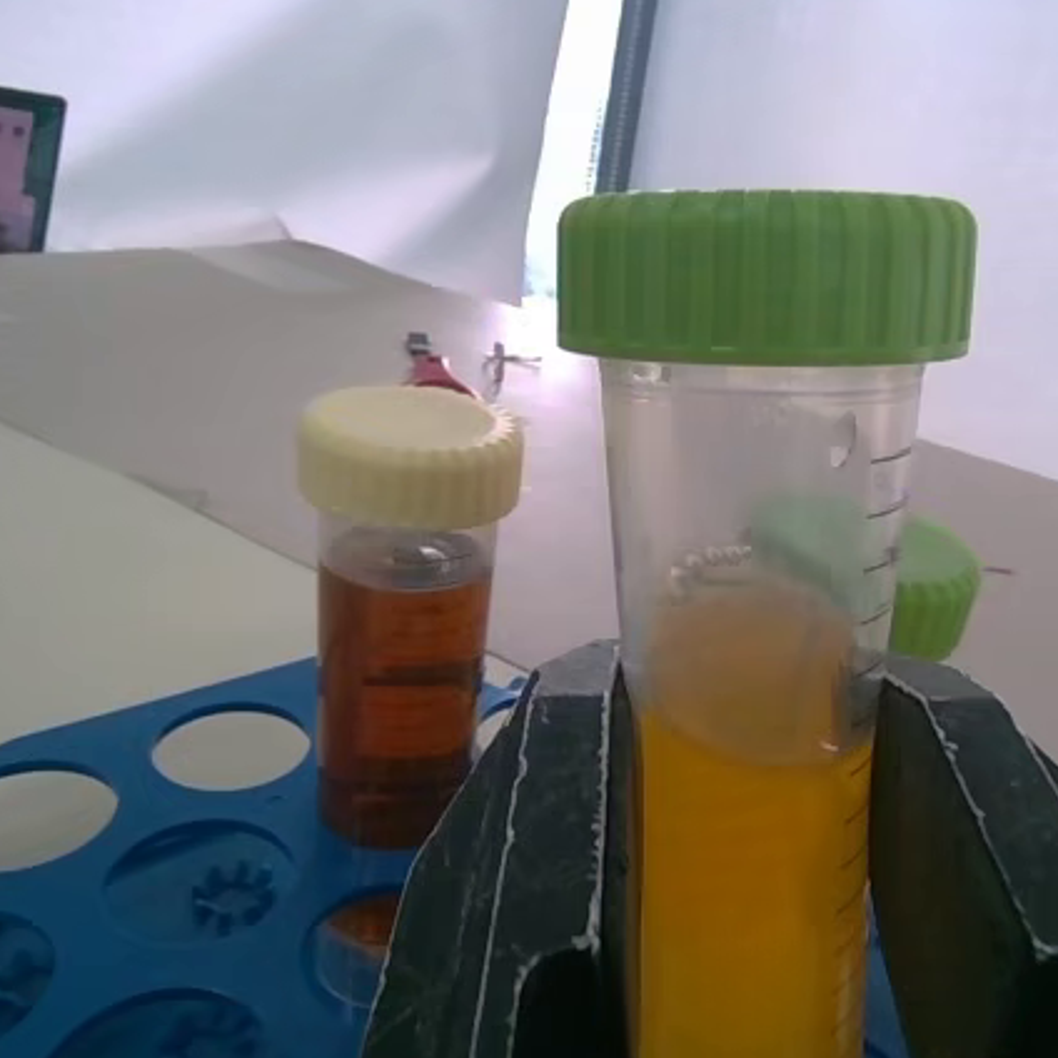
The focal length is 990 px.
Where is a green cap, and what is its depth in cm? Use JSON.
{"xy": [674, 278], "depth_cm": 7.1}
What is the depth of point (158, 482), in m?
0.387
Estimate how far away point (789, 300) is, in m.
0.069
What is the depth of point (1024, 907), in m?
0.060
